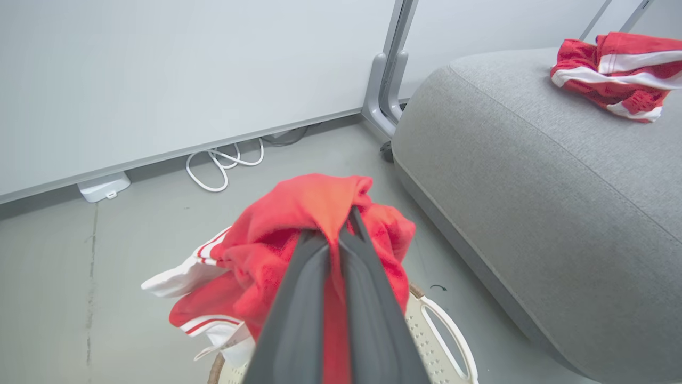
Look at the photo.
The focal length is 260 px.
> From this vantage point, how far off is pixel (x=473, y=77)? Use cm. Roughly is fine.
Approximately 44cm.
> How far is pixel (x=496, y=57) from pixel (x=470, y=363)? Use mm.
Just about 511mm.
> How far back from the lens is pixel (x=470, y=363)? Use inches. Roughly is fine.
Estimated at 12in.
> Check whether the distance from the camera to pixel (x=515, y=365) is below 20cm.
no
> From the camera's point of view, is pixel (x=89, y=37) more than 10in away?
yes
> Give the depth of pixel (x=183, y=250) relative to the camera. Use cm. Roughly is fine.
Maybe 53cm.
